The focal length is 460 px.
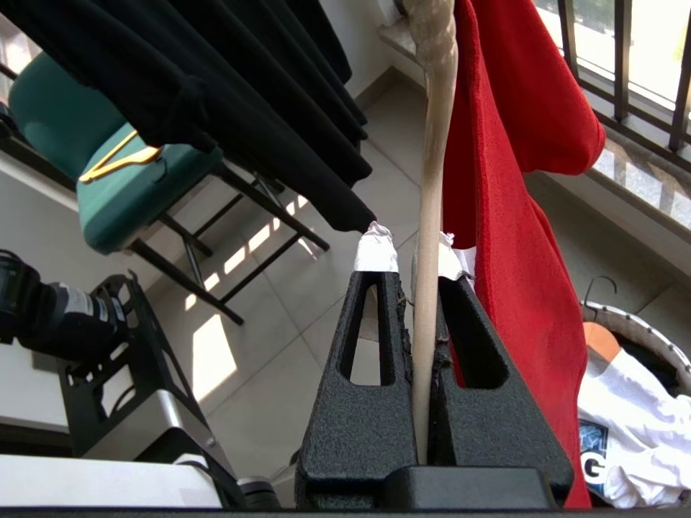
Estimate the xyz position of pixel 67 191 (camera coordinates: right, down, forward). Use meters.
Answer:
(-0.981, -0.240, 1.675)

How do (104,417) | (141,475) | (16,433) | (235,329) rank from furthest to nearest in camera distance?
(235,329)
(16,433)
(104,417)
(141,475)

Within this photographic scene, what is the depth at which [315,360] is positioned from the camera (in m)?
1.486

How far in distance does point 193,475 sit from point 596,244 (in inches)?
44.77

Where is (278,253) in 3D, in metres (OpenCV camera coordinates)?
(-0.238, -0.019, 1.673)

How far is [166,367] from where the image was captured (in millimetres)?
589

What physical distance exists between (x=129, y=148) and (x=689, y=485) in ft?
4.669

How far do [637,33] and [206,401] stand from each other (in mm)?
1590

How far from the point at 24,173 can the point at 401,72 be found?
1.377 meters

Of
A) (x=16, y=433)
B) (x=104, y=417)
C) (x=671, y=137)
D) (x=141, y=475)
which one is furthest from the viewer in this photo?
(x=16, y=433)

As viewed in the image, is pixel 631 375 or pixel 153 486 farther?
pixel 631 375

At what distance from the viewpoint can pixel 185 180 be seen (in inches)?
47.39

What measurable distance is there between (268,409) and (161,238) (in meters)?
0.885

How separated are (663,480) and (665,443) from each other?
0.186ft

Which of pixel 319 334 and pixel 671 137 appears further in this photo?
pixel 319 334

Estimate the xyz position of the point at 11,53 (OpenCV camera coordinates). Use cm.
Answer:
(-98.5, -60.6, 140.3)

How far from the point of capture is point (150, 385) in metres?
0.570

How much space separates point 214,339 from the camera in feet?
5.788

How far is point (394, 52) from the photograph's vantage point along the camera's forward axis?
5.578 ft

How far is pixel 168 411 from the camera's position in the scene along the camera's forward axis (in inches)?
21.08

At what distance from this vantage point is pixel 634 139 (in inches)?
38.14

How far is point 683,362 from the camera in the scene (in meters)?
0.719

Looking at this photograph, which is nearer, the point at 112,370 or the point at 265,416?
the point at 112,370
